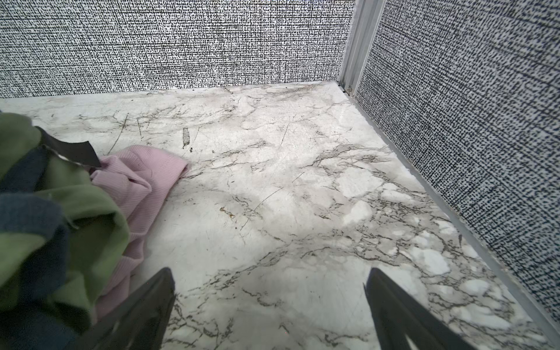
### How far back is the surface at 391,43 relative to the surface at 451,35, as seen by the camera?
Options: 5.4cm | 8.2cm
8.2cm

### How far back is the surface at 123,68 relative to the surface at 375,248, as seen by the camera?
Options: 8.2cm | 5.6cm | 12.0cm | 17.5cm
17.5cm

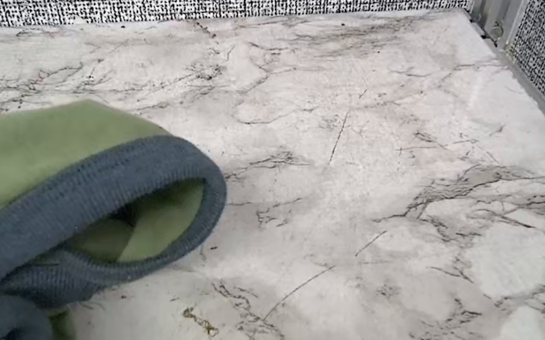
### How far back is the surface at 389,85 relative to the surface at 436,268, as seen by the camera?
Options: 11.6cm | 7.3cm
11.6cm

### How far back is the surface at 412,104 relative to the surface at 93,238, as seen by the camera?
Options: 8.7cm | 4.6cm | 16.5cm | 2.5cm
16.5cm

